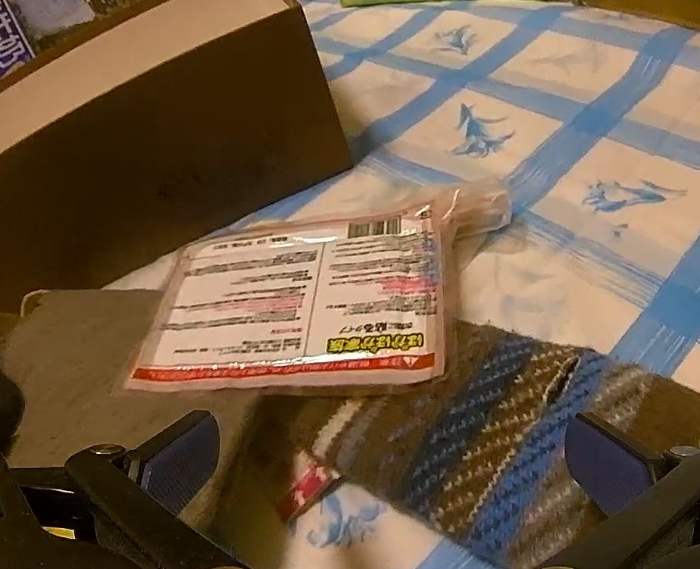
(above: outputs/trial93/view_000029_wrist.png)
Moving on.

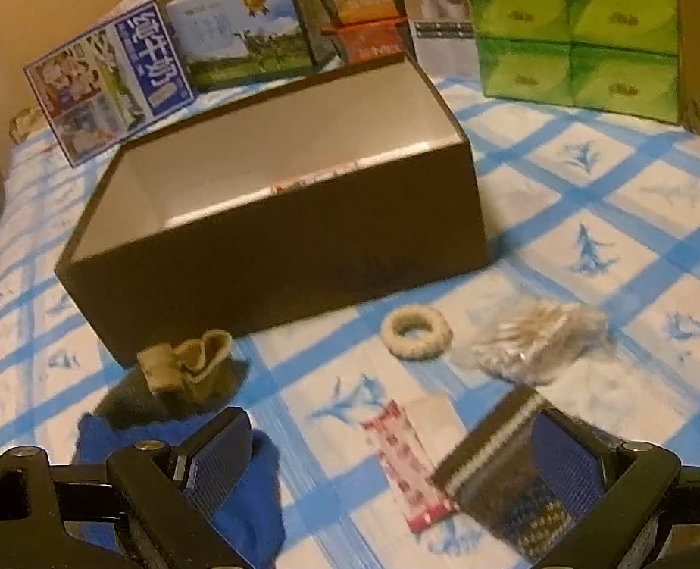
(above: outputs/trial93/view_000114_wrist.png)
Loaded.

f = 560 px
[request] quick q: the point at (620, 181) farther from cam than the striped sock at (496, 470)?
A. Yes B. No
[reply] A. Yes
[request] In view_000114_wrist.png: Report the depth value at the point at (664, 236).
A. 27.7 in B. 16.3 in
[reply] B. 16.3 in
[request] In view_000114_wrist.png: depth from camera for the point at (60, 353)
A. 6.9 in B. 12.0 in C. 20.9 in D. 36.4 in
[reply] C. 20.9 in
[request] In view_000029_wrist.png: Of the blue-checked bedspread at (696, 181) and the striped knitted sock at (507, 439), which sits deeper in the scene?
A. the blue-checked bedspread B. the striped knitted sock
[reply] A. the blue-checked bedspread
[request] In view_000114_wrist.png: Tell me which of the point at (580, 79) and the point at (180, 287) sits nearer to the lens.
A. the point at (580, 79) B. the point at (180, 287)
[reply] B. the point at (180, 287)
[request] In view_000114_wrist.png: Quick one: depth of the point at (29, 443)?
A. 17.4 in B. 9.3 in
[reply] A. 17.4 in
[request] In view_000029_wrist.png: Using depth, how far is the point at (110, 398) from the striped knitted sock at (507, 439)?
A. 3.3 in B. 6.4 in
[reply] B. 6.4 in
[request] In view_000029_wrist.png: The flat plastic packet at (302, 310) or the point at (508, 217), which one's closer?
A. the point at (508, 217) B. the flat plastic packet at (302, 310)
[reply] B. the flat plastic packet at (302, 310)
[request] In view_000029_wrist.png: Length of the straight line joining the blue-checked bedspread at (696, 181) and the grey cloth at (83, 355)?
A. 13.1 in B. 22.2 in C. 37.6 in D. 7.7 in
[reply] A. 13.1 in
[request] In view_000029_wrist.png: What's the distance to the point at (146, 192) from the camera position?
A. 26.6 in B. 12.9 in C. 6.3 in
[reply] B. 12.9 in
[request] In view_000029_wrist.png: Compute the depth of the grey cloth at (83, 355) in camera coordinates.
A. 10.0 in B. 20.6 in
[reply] A. 10.0 in
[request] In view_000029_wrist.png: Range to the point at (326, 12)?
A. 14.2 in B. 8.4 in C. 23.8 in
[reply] C. 23.8 in
